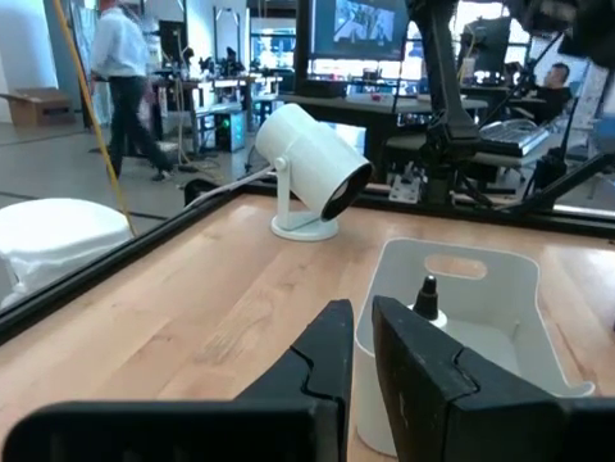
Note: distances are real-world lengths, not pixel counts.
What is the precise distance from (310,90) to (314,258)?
0.880m

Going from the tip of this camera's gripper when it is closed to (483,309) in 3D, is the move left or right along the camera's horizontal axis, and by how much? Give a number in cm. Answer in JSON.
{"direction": "right", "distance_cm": 16.3}

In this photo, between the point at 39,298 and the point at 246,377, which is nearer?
the point at 246,377

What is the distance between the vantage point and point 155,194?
122.10 inches

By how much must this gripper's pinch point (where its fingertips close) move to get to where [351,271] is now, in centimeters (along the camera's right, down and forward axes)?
(4.2, 3.0, 41.0)

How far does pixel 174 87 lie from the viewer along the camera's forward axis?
3.800 m

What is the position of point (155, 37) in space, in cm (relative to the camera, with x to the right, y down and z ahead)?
(-131.0, -166.4, 361.7)

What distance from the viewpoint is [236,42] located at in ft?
12.862

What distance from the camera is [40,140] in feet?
14.735

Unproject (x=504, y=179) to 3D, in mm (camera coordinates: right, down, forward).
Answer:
(456, -120, 948)

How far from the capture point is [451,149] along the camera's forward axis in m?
0.688

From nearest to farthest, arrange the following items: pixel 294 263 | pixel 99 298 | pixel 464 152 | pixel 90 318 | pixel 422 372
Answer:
1. pixel 422 372
2. pixel 90 318
3. pixel 99 298
4. pixel 294 263
5. pixel 464 152

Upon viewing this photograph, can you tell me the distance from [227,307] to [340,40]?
1.064 m

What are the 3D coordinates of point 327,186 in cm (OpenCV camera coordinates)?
(2.6, -5.8, 54.9)

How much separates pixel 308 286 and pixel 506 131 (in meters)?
0.881

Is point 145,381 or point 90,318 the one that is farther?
point 90,318

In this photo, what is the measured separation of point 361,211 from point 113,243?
2.673 ft

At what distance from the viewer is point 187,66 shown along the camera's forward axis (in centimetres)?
379.6

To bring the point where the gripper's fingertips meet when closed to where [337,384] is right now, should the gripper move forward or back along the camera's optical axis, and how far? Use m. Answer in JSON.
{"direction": "back", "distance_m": 0.047}

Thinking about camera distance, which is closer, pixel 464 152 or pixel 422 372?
pixel 422 372

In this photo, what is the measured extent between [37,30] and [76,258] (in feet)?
15.368

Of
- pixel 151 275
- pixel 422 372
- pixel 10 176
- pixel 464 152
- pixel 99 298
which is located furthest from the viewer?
pixel 10 176

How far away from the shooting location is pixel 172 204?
2916 mm

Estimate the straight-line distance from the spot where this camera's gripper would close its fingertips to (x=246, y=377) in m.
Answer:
0.256

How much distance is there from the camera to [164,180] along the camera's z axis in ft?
11.256

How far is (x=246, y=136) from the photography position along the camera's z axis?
413.5 cm

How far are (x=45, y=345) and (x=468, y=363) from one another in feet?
1.308
